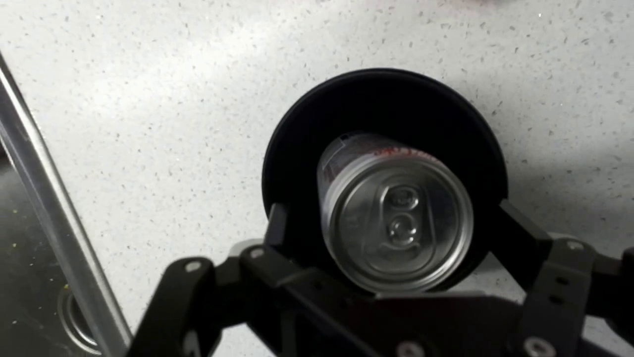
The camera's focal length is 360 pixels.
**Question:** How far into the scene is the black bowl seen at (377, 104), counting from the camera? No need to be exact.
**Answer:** 17 cm

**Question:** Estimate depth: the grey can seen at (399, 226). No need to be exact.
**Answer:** 14 cm

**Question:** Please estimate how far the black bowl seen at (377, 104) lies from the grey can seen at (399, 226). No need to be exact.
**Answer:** 6 cm

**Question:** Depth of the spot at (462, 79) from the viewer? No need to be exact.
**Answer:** 21 cm

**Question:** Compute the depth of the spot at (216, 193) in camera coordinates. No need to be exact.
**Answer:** 27 cm

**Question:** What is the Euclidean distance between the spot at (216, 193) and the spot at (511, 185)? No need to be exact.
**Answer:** 20 cm

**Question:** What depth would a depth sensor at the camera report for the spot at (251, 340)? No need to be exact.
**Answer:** 28 cm

